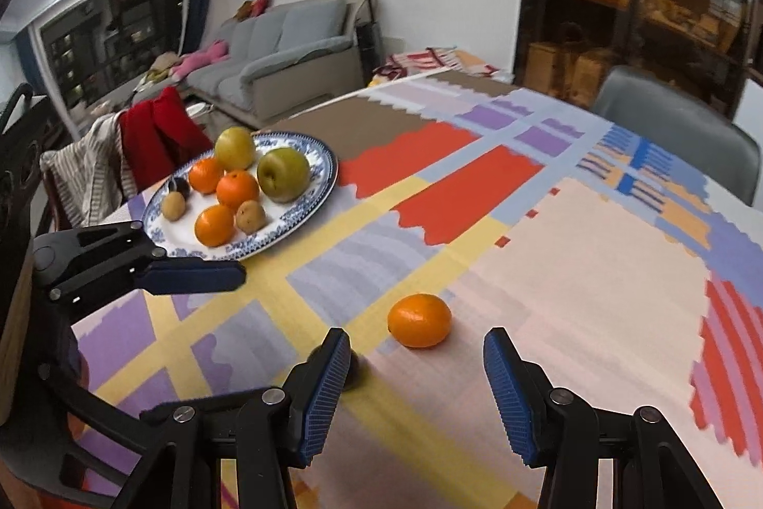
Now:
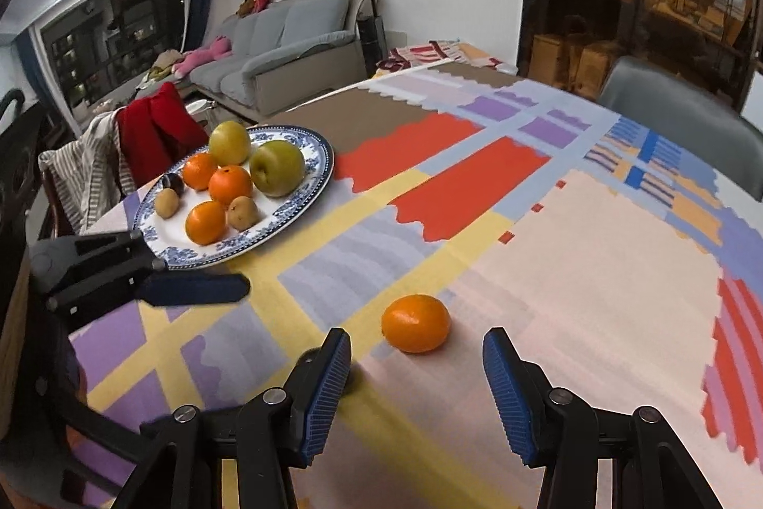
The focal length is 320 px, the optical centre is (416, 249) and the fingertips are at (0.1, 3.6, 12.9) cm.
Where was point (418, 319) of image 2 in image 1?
[422, 316]
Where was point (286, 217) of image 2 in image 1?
[293, 221]
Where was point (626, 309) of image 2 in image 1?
[617, 309]
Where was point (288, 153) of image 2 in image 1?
[294, 160]
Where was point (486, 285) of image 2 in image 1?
[485, 286]
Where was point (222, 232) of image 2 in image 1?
[231, 235]
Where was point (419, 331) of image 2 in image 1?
[423, 328]
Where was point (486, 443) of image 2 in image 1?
[486, 432]
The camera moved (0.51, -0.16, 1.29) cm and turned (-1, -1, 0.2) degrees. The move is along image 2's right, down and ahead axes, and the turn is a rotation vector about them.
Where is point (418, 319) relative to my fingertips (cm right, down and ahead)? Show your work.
Same point in image 1: (422, 316)
Lens distortion: small
Without the rotation = (422, 316) rotated by (1, 1, -0.2) degrees = (428, 310)
Disparity in x = 428 - 418 = 10 px
Pixels from centre = 428 - 416 = 12 px
Depth = (focal length * move right - pixels from centre * move ahead) / disparity = (320 * 0.51 - 12 * 1.29) / 10 = (163.2 - 15.48) / 10 = 147.72 / 10 = 14.8 cm
Right of the camera = (x - centre x) * depth / focal length = (418 - 416) * 14.8 / 320 = 0.1 cm
Down from the camera = (y - centre y) * depth / focal length = (319 - 249) * 14.8 / 320 = 3.2 cm
From the fingertips = (right, down, depth) - fingertips = (0.1, 3.2, 14.8) - (0.1, 3.6, 12.9) = (0.0, -0.4, 1.9) cm
Is that point where the fingertips would close? no
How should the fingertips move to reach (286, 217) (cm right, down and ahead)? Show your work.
Same point in image 1: (293, 221)
Lens distortion: too large to triangulate
Depth by eye ≈ 22.4 cm
Right of the camera ≈ -9.8 cm
Down from the camera ≈ -2.4 cm
From the fingertips = (right, down, depth) - fingertips = (-9.8, -2.4, 22.4) - (0.1, 3.6, 12.9) = (-9.9, -6.0, 9.5) cm
Is that point where the fingertips would close? no
